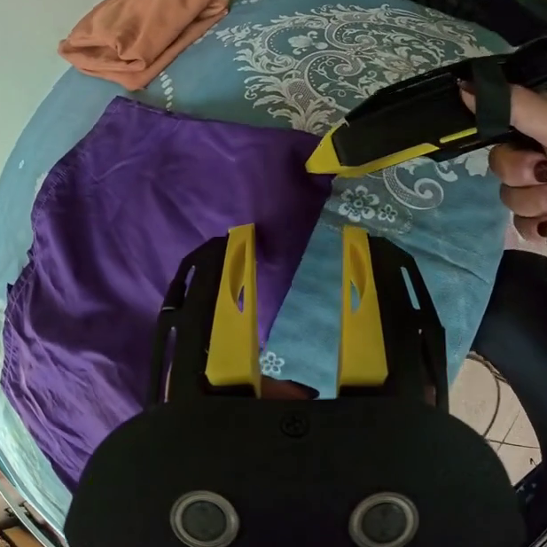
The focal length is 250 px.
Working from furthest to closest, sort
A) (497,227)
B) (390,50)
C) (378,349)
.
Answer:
(390,50)
(497,227)
(378,349)

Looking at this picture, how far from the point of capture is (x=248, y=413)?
5.4 centimetres

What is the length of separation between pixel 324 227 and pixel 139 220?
8.59 inches

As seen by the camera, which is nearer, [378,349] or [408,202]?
[378,349]

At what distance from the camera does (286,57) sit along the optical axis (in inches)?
10.64

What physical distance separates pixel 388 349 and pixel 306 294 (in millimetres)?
166

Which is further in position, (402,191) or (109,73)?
(109,73)

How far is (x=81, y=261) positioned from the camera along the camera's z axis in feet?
0.939

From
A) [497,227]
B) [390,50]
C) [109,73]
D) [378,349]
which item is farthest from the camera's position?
[109,73]

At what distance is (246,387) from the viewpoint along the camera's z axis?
0.068 meters

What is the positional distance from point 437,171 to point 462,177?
0.030m

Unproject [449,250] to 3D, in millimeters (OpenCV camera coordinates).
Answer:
(171, -18, 204)

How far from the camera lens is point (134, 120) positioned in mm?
298

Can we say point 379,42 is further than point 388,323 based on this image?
Yes

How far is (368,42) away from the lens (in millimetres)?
244

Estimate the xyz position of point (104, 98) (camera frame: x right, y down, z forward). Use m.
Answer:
(-0.351, -0.328, 0.350)

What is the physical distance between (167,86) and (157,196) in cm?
21.9

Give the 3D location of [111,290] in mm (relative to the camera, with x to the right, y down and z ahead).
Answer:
(-204, 27, 279)

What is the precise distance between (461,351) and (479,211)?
0.145m

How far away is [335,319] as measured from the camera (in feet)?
0.739

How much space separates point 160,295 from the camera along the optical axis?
26.3 centimetres

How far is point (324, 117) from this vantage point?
0.810 feet
